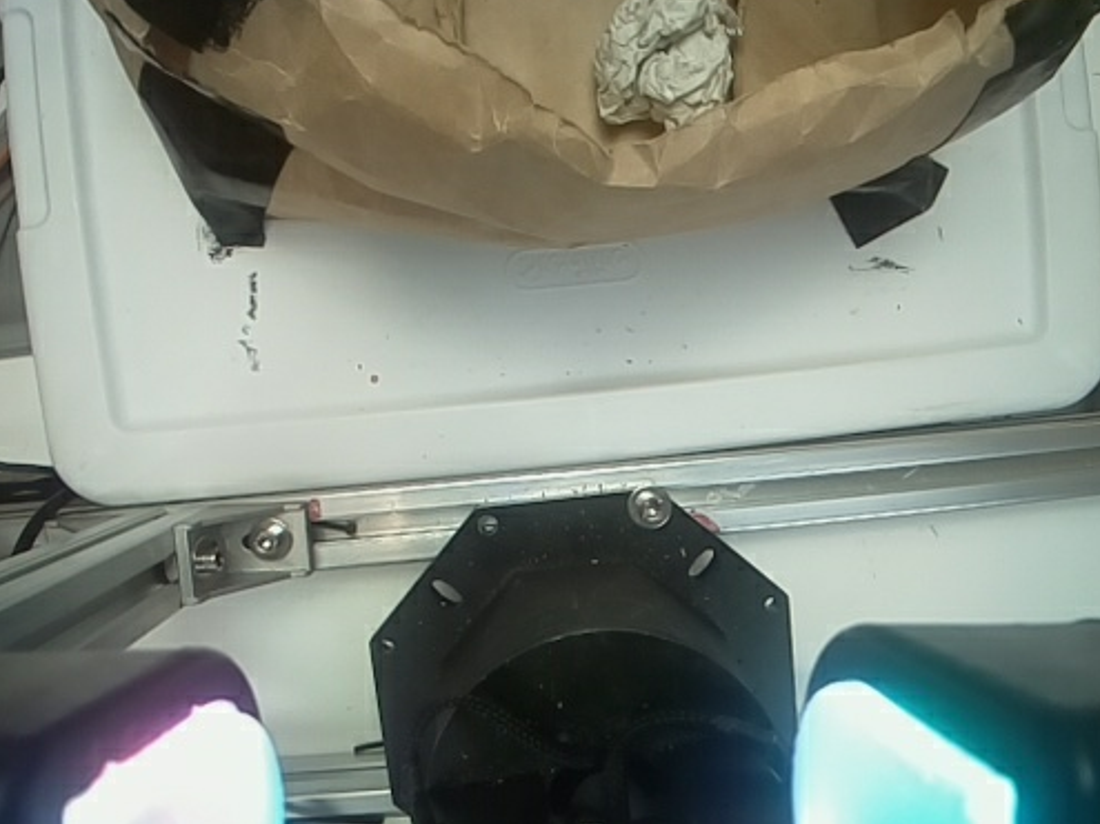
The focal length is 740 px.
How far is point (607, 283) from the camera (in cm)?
28.4
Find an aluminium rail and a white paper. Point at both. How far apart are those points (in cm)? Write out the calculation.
Aluminium rail: at (721, 485), depth ≈ 28.6 cm
White paper: at (670, 41), depth ≈ 24.1 cm
Gap in the image plane ≈ 15.5 cm
Depth gap = 28.6 - 24.1 = 4.5 cm
Straight-line distance = √(gap in the image plane² + depth gap²) = √(15.5² + 4.5²) = 16.1 cm
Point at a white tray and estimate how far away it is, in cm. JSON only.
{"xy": [565, 363], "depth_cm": 28.7}
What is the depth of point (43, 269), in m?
0.293
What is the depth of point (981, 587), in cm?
29.0
